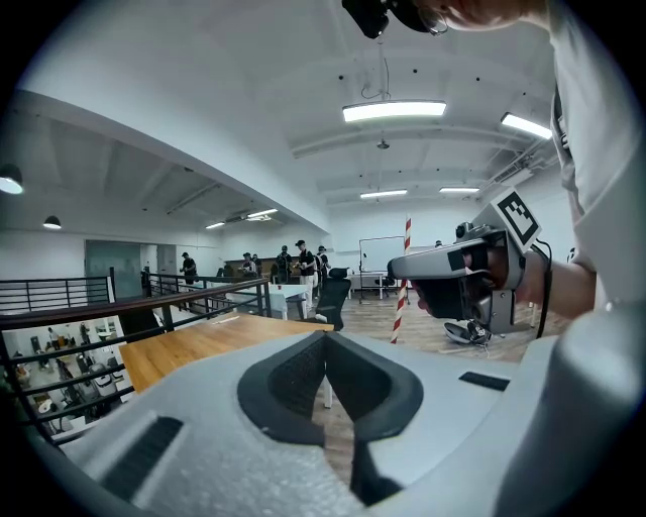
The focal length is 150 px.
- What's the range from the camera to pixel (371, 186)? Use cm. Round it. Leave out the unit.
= 413
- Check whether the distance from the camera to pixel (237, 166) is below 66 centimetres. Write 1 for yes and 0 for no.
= 0
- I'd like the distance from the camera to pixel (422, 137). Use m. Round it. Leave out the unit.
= 2.15
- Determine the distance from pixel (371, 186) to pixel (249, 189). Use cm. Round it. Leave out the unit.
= 354
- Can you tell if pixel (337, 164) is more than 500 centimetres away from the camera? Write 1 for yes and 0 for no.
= 0
